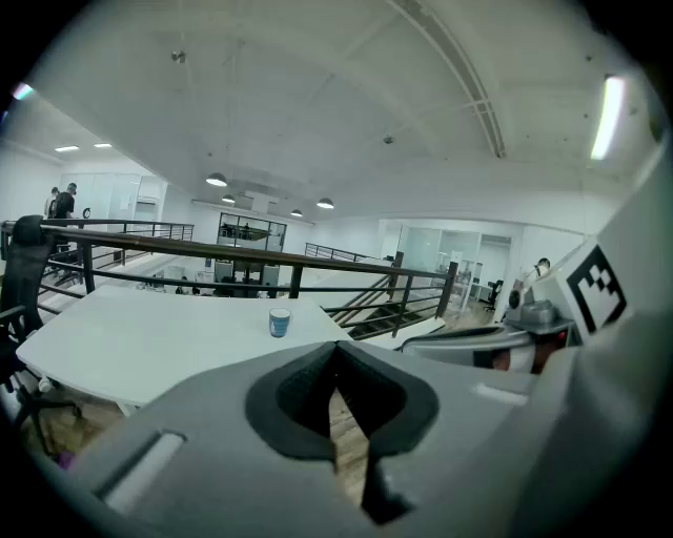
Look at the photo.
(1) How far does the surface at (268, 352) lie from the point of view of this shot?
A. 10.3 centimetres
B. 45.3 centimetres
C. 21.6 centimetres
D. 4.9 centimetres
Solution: B
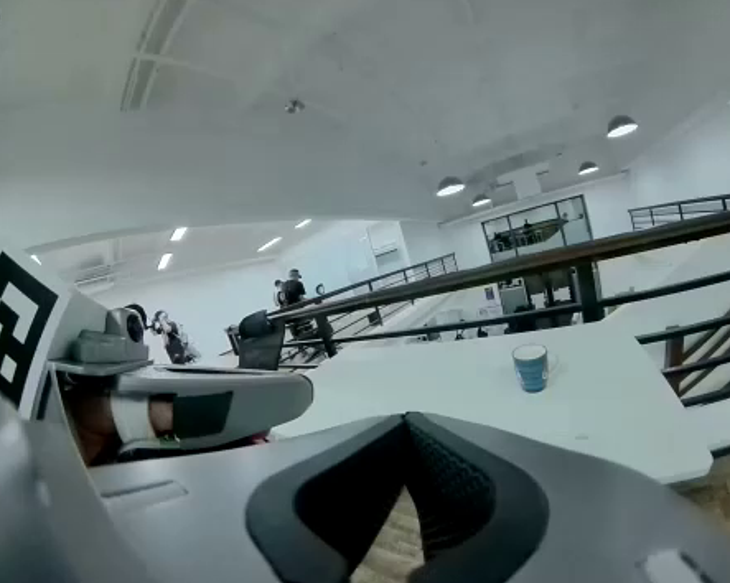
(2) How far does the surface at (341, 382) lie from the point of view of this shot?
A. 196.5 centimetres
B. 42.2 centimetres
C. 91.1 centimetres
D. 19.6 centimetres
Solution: C
